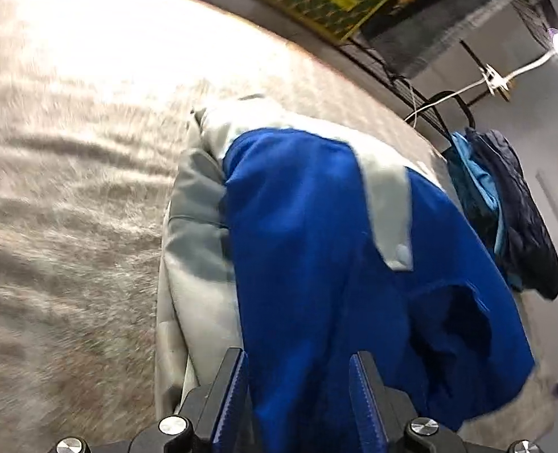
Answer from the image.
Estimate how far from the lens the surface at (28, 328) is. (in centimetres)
about 13.7 cm
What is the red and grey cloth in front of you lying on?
It's blue and grey, not red, and lies on a beige-brown fabric surface.
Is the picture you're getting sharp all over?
No, parts of it look soft and smeared, especially toward the edges.
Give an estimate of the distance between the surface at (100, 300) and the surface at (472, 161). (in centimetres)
about 65.7 cm
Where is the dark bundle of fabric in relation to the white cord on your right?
Below the cord
